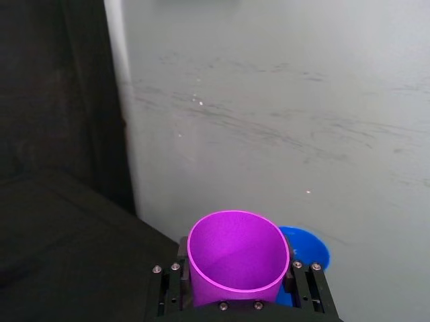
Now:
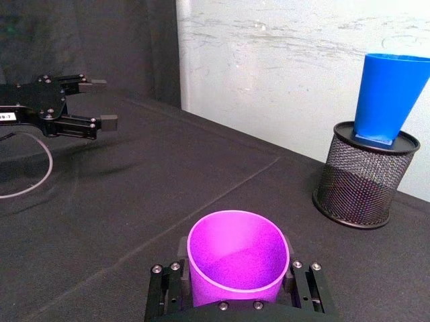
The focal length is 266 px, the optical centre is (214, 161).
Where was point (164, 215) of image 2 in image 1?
out of view
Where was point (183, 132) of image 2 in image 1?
[105, 248]
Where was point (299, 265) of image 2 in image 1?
on the gripper
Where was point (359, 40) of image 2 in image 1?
[290, 129]
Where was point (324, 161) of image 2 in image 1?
hidden
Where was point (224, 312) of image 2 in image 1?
on the gripper
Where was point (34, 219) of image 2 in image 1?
out of view
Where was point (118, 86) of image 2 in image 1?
[51, 163]
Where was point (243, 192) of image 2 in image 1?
out of view
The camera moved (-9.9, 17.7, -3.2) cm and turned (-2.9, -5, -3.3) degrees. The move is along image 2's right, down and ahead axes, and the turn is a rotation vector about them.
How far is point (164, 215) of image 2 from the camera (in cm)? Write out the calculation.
Same point in image 1: out of view, so can't triangulate
Depth ≈ 30.4 cm
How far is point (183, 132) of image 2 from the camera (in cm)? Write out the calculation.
Same point in image 1: (105, 248)
Lens distortion: small
With the camera's turn undone = (105, 248) rotated by (2.9, 5, 3.3) degrees = (128, 225)
Parallax in y = 225 - 132 = 93 px
Pixels from centre = 225 - 161 = 64 px
Depth = (focal length · move down - pixels from centre · move ahead) / parallax = (266 · 17.7 - 64 · (-3.2)) / 93 = (4708.2 - (-204.8)) / 93 = 4913 / 93 = 52.8 cm
